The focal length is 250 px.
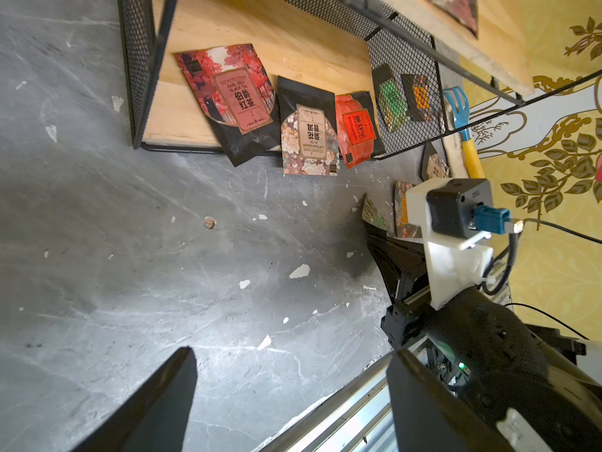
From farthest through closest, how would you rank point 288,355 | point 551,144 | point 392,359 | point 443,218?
point 551,144
point 288,355
point 443,218
point 392,359

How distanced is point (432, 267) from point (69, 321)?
0.25 metres

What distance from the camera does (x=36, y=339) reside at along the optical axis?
0.14 metres

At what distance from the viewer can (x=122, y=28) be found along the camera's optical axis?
177mm

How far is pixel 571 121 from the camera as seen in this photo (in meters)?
0.54

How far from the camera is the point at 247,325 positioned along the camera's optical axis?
22.0 cm

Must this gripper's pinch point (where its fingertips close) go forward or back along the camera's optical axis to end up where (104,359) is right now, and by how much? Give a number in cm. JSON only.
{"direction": "forward", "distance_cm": 6.1}

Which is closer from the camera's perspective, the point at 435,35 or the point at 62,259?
the point at 435,35

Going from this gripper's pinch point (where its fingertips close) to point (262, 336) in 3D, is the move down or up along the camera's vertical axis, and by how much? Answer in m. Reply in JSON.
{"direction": "down", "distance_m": 0.045}

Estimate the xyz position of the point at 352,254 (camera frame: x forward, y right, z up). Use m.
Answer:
(0.312, 0.062, -0.032)

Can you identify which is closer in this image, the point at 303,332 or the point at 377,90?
the point at 303,332

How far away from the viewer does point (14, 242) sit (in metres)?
0.14

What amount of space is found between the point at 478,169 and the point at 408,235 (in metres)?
0.27

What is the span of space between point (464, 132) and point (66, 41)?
0.60 metres

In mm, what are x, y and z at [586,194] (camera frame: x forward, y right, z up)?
(537, 574, 61)

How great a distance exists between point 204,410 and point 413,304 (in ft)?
0.61

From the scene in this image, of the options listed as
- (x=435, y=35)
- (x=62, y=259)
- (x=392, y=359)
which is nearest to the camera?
(x=392, y=359)

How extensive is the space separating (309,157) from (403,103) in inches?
9.61

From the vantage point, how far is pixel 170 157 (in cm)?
19.2

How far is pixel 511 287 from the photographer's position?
2.142 feet

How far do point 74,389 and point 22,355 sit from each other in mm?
34

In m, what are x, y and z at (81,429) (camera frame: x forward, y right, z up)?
(0.148, -0.133, -0.115)

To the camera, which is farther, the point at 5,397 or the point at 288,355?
the point at 288,355

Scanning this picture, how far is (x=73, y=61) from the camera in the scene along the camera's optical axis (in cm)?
15.8

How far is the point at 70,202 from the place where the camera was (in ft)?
0.50

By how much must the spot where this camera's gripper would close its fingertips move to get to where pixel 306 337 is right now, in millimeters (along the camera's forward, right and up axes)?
(163, 10, -57)

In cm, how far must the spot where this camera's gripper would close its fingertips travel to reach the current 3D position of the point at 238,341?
13.4
